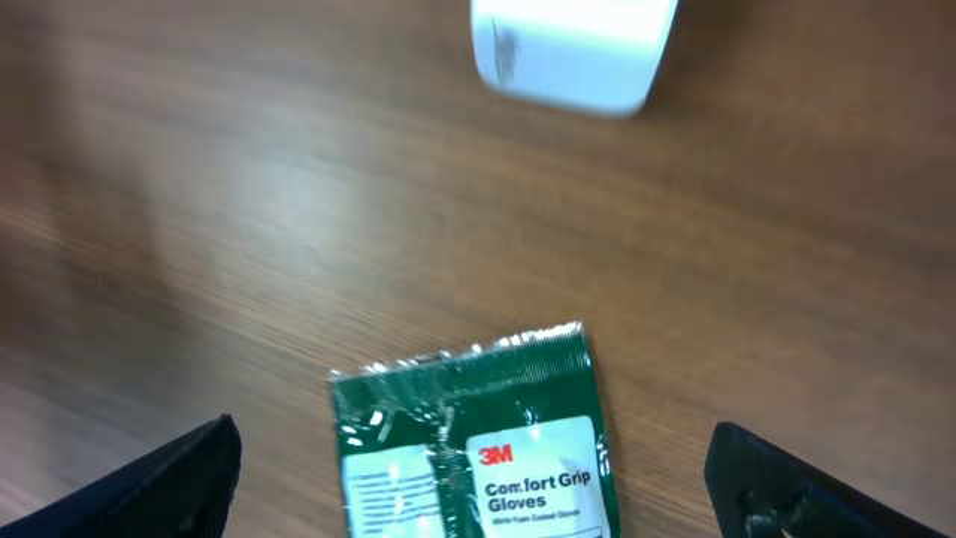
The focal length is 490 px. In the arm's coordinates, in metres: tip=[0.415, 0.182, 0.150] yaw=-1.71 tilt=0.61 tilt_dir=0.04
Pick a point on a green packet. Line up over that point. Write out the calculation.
Green packet: pixel (469, 428)
Spot straight below the gripper: (511, 390)
Error right in the picture ≈ -0.020 m
Error up in the picture ≈ -0.018 m
Picture right, in the arm's axes = (cos(yaw), sin(yaw)) = (cos(-1.71), sin(-1.71)) = (-0.139, -0.990)
Picture up, in the arm's axes = (-sin(yaw), cos(yaw)) = (0.990, -0.139)
Move = error right × picture right + error up × picture up = -0.020 × (-0.139, -0.990) + (-0.018) × (0.990, -0.139) = (-0.015, 0.022) m
New position = tip + move = (0.415, 0.182) + (-0.015, 0.022) = (0.400, 0.204) m
Length of the move = √((-0.015)² + 0.022²) = 0.027 m
Lined up before moving (within 0.02 m)? 0.027 ≥ 0.02, so no
